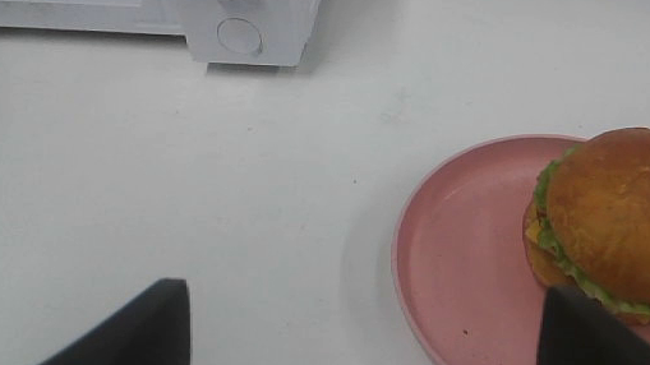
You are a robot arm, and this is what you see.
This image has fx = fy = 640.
Seen from the camera, the burger near (639, 221) lies at a depth of 28 cm.
In the left-right direction, the burger near (639, 221) is displaced from the claw by 12 cm right.
